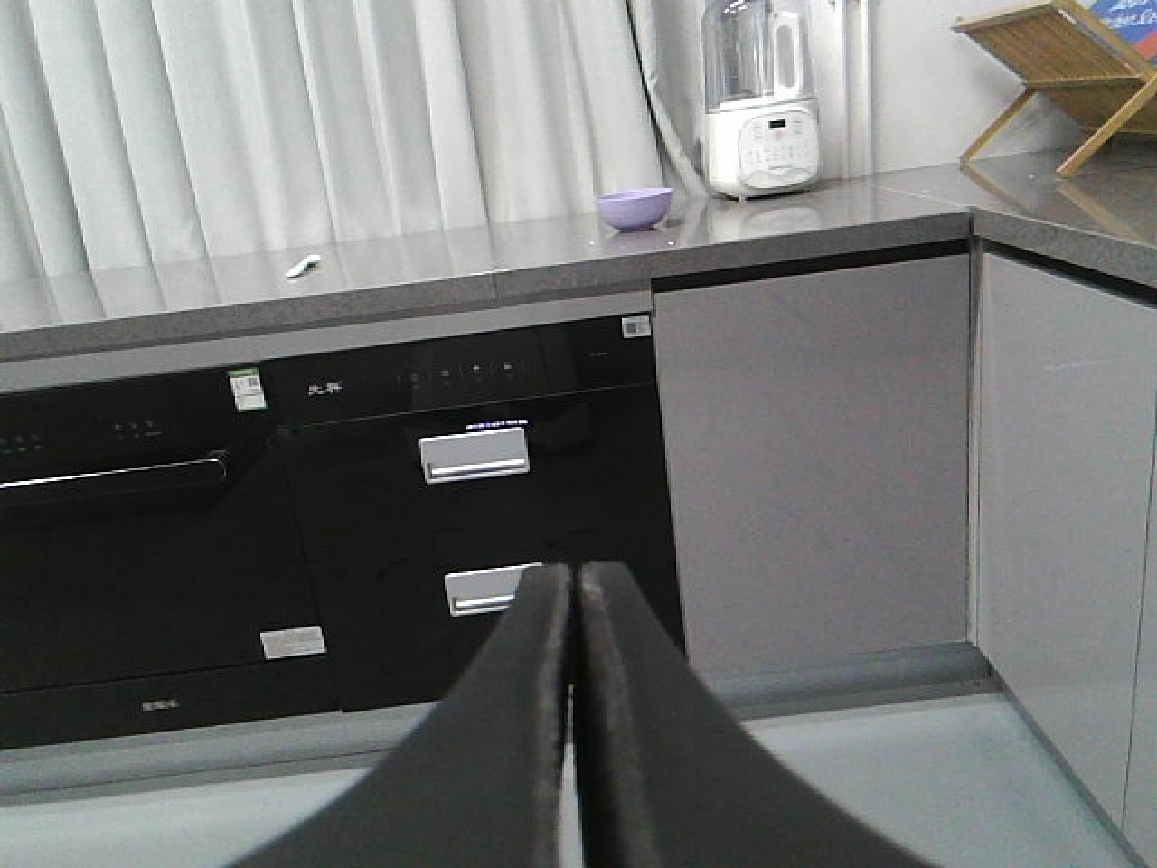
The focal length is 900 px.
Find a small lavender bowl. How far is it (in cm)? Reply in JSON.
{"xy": [628, 208], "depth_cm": 147.1}
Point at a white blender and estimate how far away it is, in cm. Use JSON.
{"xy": [761, 152], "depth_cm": 166.3}
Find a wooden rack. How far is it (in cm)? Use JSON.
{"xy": [1067, 55], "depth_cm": 150.1}
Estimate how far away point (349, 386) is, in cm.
136.1
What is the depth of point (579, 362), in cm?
135.7
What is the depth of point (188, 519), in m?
1.420
